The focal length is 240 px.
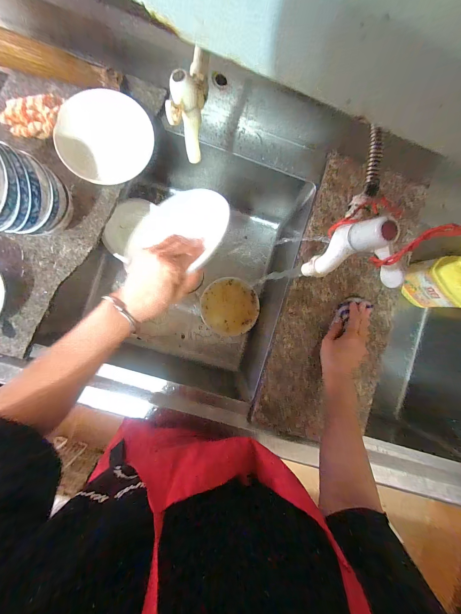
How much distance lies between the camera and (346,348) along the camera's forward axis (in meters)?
0.446

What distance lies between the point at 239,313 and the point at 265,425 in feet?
1.028

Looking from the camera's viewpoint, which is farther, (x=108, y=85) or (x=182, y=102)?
(x=108, y=85)

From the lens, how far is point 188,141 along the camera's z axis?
0.316 meters

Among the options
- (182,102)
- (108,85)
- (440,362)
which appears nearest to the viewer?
(182,102)

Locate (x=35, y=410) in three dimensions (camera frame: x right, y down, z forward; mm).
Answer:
(-209, 111, 255)

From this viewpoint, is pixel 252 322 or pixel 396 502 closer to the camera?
pixel 252 322

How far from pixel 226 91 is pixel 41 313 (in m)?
0.553

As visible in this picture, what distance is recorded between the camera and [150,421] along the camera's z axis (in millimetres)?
444

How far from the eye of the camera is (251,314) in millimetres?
691

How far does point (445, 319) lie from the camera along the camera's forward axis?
0.633 m

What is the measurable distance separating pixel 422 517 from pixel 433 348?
0.954 metres

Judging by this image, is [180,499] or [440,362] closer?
[180,499]

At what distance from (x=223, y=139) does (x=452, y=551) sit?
68.87 inches

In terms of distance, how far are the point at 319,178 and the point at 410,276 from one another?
395mm

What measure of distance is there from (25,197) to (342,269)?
541 mm

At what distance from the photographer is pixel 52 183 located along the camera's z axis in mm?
364

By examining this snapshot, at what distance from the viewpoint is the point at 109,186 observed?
45.6 cm

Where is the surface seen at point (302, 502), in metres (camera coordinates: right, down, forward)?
(0.071, 0.193, 0.235)

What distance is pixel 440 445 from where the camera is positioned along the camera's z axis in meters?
0.599

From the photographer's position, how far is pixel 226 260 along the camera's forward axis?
719 mm

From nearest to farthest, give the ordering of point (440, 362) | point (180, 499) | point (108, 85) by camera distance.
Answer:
1. point (180, 499)
2. point (108, 85)
3. point (440, 362)

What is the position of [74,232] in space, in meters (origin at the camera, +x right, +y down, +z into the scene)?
(-0.299, -0.143, 0.456)
